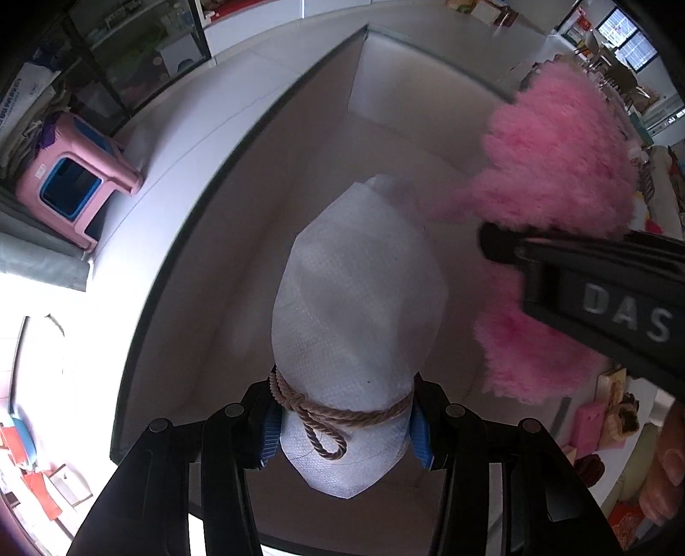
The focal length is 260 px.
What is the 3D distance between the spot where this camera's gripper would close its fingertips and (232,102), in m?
1.074

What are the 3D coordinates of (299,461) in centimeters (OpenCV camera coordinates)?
(-1.8, 6.7, 8.8)

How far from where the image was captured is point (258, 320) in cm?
16.5

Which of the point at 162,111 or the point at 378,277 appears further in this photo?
the point at 162,111

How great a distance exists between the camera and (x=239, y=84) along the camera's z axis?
76.8 centimetres

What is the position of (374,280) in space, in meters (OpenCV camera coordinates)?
(0.009, -0.003, 0.077)

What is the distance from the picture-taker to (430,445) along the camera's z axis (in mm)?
67

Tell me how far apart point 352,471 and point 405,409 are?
3.5cm

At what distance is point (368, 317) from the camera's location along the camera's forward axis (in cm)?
7.6

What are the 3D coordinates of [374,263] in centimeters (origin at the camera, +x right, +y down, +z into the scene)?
(0.9, -0.8, 7.7)

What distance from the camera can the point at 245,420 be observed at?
0.238ft

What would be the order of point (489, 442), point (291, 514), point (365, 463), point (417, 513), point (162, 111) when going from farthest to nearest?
point (162, 111), point (417, 513), point (291, 514), point (365, 463), point (489, 442)

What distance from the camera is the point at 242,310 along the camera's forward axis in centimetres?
16.4

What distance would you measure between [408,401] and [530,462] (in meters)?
0.048

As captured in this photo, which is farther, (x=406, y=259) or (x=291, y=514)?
(x=291, y=514)

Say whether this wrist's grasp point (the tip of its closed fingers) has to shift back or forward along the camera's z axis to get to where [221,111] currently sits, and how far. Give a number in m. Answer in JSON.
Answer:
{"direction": "forward", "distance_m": 0.615}

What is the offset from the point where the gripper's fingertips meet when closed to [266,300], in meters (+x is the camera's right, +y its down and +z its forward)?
(-0.051, -0.029, 0.037)

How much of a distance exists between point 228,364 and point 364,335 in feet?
0.405

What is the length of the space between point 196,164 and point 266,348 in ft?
2.795

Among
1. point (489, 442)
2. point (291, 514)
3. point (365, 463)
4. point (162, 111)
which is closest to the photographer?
point (489, 442)

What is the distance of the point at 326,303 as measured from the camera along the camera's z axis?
0.077 meters

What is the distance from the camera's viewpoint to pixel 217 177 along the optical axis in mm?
91

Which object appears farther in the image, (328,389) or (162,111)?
(162,111)

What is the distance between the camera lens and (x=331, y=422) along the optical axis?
7.5 centimetres

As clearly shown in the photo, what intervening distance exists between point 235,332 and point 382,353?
0.121m

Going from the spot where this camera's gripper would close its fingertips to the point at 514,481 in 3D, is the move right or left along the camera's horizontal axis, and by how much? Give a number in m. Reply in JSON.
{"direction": "right", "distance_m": 0.048}
